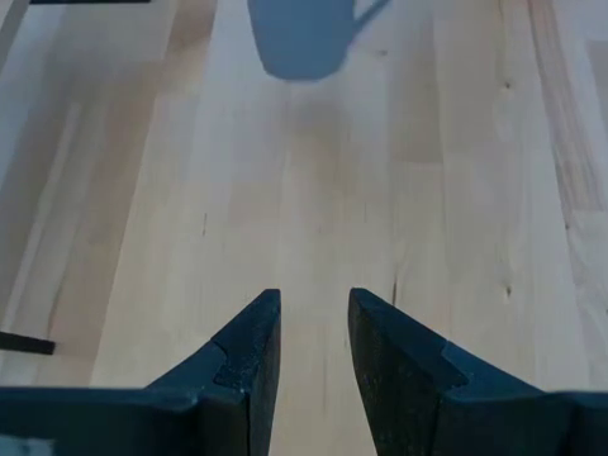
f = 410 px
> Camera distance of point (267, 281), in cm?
About 34.3 centimetres.
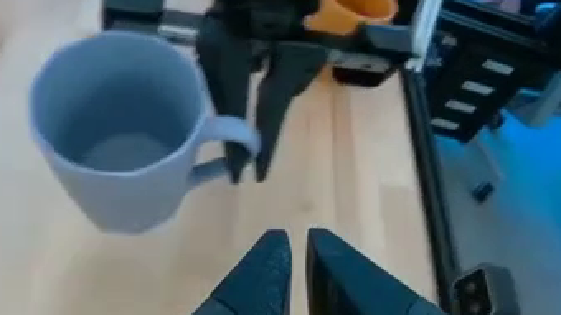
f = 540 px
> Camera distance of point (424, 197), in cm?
About 55.6 centimetres.
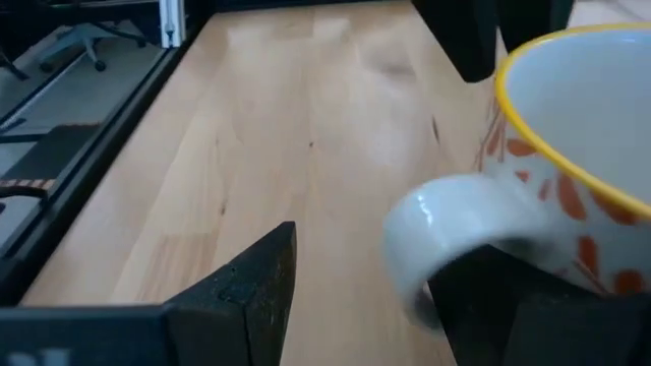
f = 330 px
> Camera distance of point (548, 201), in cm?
About 6.3 centimetres.
